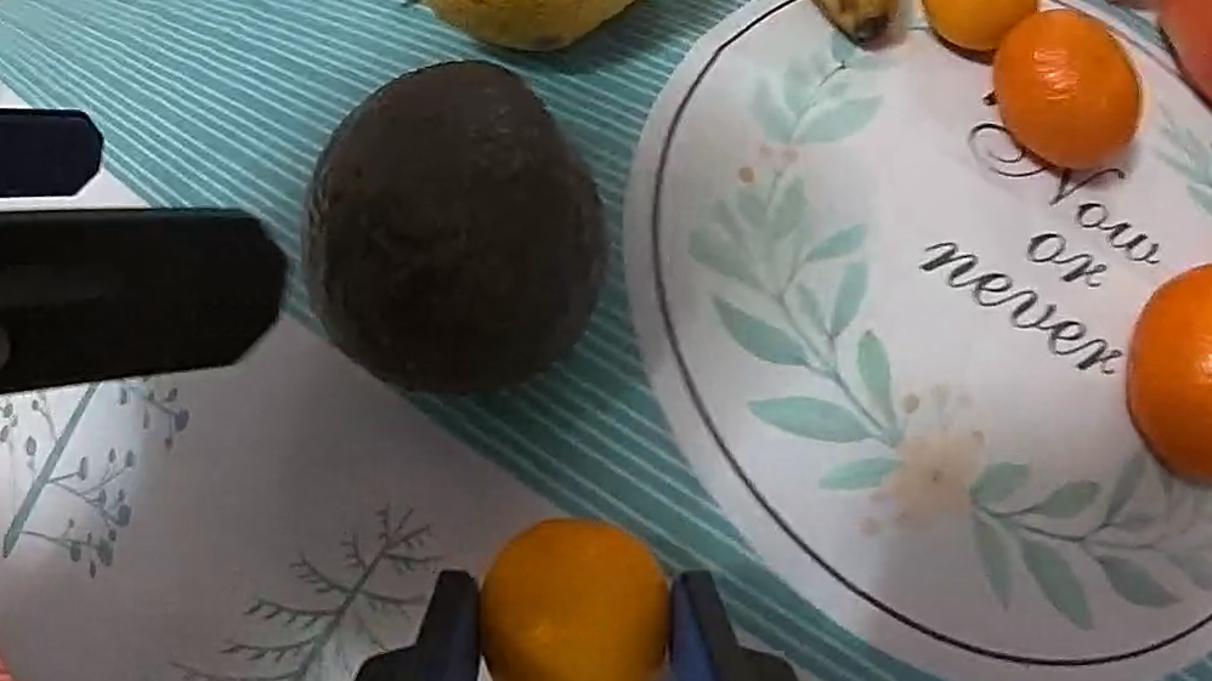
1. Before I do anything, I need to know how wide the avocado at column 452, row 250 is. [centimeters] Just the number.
5.2
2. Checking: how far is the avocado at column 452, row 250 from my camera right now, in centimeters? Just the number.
11.0
